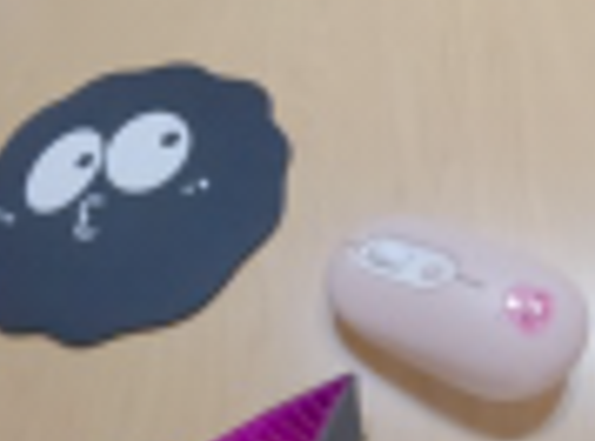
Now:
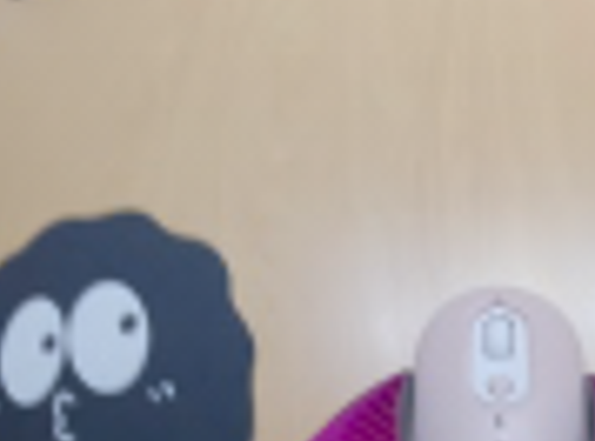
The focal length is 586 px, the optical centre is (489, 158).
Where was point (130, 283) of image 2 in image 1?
[176, 112]
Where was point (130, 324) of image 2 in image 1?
[172, 139]
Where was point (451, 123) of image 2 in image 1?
[467, 14]
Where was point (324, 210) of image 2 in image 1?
[358, 63]
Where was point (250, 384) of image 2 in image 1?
[285, 178]
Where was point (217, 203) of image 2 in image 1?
[262, 59]
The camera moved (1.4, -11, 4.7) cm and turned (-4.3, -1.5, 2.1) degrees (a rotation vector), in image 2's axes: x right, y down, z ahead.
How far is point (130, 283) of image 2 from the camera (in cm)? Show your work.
Same point in image 1: (176, 112)
Lens distortion: too large to triangulate
Depth by eye ~ 26.3 cm
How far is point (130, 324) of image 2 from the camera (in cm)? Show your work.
Same point in image 1: (172, 139)
Lens distortion: too large to triangulate
Depth by eye ~ 24.8 cm
